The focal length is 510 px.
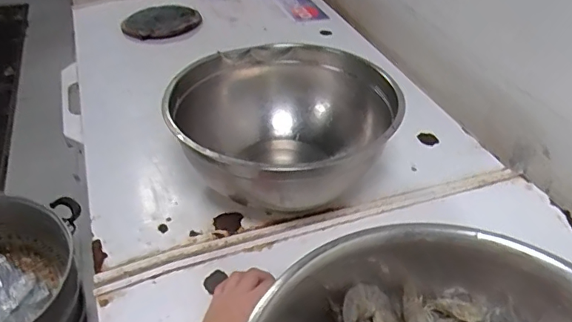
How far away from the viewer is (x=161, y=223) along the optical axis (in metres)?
0.740

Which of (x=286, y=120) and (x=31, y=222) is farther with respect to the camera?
(x=31, y=222)

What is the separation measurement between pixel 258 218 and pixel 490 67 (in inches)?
25.06

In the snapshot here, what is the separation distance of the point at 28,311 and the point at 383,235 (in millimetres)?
1064

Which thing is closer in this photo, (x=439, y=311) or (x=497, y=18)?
(x=439, y=311)

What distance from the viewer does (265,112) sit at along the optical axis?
0.864 meters

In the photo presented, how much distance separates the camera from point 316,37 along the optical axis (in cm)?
133.6

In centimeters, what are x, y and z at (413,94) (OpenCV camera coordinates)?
(24.6, -12.8, 98.7)

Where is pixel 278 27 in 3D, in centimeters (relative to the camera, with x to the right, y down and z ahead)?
(-1.9, -35.1, 134.4)

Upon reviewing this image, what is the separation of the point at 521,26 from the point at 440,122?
0.251m

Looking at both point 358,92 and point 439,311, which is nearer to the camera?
point 439,311

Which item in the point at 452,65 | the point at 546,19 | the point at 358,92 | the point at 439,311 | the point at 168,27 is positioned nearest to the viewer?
the point at 439,311

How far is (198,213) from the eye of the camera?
776mm

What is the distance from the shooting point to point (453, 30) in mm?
1175

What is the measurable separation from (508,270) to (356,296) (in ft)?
0.520

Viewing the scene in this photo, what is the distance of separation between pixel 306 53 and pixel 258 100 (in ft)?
0.376

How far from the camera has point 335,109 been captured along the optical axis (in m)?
0.847

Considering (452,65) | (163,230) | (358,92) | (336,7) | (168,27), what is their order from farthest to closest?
(336,7), (168,27), (452,65), (358,92), (163,230)

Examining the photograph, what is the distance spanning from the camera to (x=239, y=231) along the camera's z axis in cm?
71.5

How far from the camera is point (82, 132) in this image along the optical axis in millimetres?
955

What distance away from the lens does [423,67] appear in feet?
4.413

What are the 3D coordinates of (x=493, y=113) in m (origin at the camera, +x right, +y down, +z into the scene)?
(0.430, -0.099, 1.055)

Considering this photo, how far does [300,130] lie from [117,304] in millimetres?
412
